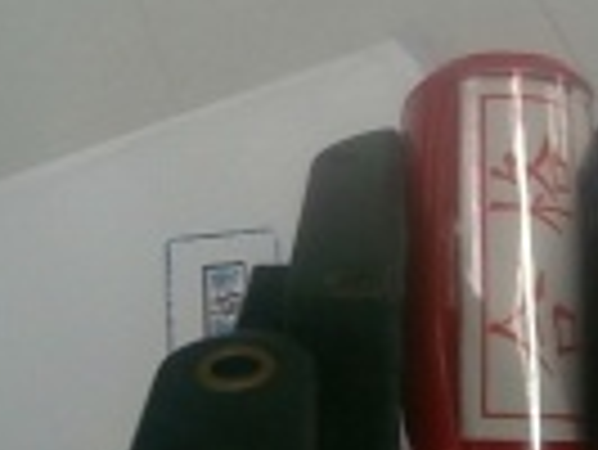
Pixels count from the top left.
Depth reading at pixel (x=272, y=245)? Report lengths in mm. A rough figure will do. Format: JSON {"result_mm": 212}
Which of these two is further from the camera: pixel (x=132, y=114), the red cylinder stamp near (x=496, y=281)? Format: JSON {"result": "pixel (x=132, y=114)"}
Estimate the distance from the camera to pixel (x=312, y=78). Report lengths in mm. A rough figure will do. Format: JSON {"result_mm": 230}
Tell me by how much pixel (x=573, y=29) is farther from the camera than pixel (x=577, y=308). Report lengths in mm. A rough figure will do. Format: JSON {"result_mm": 142}
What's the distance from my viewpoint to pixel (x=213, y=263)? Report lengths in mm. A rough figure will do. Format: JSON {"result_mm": 211}
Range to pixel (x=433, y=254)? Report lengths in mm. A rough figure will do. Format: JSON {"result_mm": 91}
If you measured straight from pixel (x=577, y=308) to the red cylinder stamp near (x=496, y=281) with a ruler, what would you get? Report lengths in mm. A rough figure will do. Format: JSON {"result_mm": 8}
